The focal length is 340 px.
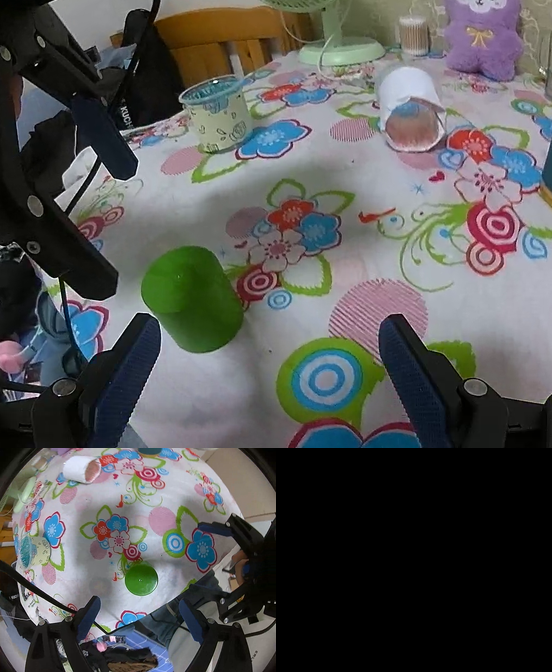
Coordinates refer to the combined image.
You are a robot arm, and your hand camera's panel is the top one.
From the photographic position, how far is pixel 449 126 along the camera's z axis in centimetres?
32.9

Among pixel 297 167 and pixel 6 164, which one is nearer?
pixel 6 164

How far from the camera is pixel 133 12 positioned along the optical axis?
0.896 meters

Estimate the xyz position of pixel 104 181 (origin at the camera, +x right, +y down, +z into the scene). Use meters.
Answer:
(-0.223, -0.057, 0.395)

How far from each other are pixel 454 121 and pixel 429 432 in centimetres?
35.9

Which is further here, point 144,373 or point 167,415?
point 167,415

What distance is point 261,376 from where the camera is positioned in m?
0.175

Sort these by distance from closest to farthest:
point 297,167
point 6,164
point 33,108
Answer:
point 6,164 < point 297,167 < point 33,108

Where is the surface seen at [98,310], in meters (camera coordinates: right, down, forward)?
(-0.139, 0.068, 0.231)

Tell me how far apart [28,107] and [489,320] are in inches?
59.72

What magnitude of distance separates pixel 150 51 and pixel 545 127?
103.1 centimetres

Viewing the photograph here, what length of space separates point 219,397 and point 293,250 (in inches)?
4.61

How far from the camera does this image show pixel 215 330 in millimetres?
184

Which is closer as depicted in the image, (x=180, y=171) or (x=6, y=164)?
(x=6, y=164)

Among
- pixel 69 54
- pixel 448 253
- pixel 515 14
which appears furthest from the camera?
pixel 515 14

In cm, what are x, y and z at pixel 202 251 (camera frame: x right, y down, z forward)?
(-4.3, 1.6, 19.3)

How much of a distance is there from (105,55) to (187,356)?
1443 millimetres

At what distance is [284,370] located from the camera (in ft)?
0.577

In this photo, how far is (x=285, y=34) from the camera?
2.295ft

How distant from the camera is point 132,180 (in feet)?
1.242

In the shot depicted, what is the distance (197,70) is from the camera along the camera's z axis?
39.02 inches

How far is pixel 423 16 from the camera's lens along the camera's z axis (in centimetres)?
51.4

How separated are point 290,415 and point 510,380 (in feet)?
0.406
